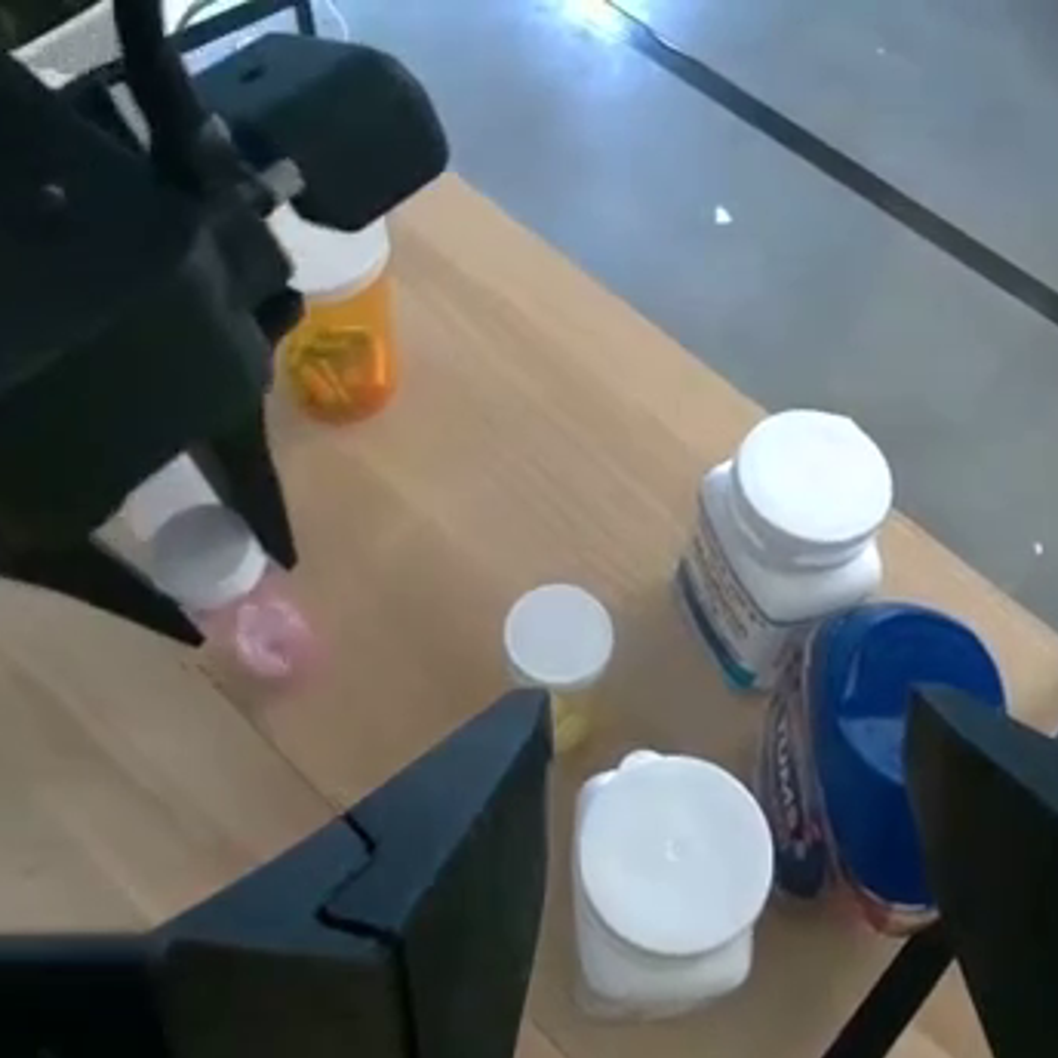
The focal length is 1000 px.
Which object has less sideways clearance from the picture's right border, the white-capped jar or the small yellow bottle at (558, 653)? Answer: the white-capped jar
With pixel columns counted from the left edge, is the white-capped jar's column minus the centre column negative or positive? Answer: positive
If x-coordinates increased from the right edge toward the left edge, would the orange bottle at (339, 346) have a lower x-coordinate than the white bottle at (672, 878)? Answer: no
Packing a shelf left to right in the order shown in the photo, does the white bottle at (672, 878) go in before or after the orange bottle at (339, 346)? Answer: after
If you scatter-plot the objects' pixel coordinates on matplotlib's default y-up axes without inverting them, which of the white-capped jar or the orange bottle at (339, 346) is plotted lower? Answer: the orange bottle
